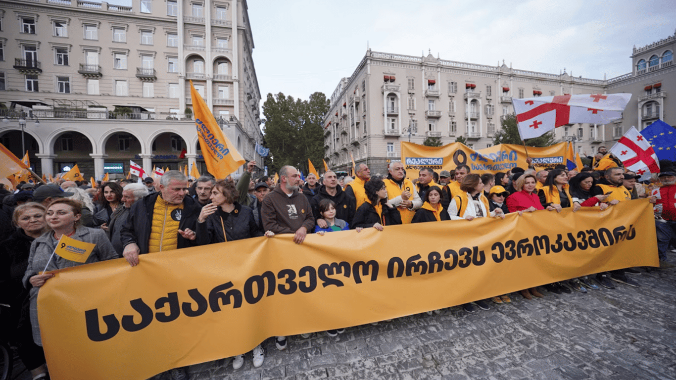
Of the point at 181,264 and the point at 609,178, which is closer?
the point at 181,264

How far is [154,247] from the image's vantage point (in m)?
2.75

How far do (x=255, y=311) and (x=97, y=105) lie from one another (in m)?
34.8

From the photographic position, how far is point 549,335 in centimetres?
285

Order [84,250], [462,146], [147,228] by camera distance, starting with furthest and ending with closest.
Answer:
[462,146] > [147,228] > [84,250]

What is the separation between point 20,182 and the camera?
8.73 meters

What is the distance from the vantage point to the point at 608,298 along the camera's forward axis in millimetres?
3594

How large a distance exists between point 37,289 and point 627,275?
7916 millimetres

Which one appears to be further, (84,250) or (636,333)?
(636,333)

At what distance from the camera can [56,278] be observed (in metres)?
2.11

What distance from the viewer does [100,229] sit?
251 cm

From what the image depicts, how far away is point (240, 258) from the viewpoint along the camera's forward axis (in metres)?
2.63

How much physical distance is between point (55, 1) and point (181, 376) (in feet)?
133

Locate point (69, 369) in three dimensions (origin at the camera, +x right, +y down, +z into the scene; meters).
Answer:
(-2.28, 1.52, 2.12)

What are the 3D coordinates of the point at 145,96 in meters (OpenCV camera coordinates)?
(-20.97, -10.23, 27.38)

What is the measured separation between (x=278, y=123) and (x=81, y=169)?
2276 centimetres

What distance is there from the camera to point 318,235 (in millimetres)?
2932

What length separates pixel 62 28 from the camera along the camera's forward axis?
84.4 feet

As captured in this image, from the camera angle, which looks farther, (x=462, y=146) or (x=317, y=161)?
(x=317, y=161)

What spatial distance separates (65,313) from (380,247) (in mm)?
2986

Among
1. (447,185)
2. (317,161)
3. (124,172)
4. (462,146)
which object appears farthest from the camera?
(317,161)

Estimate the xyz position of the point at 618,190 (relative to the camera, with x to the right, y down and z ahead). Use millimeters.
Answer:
(4870, 4, 4359)

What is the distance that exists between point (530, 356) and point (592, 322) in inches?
49.5
